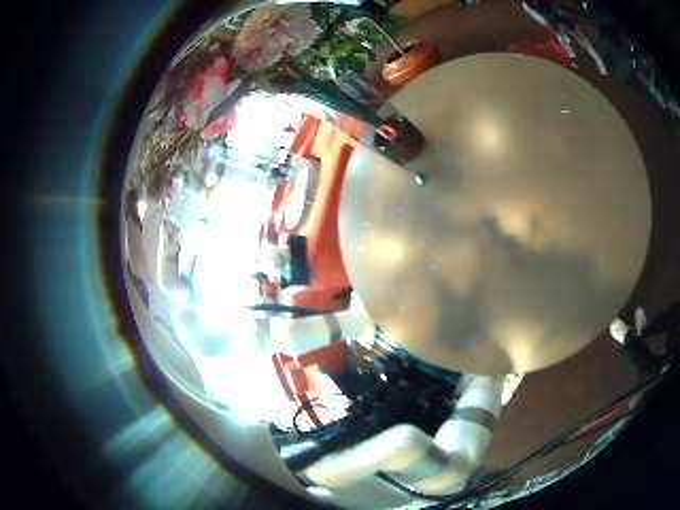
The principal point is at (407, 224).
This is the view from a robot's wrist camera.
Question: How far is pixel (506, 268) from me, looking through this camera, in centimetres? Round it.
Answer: 25 cm

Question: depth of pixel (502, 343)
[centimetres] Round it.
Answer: 22 cm

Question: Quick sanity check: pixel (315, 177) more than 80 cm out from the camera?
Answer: yes

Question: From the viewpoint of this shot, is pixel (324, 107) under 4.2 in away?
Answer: no

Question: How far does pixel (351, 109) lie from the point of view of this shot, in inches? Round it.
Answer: 9 in

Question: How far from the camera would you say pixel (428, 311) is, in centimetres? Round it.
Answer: 32 cm

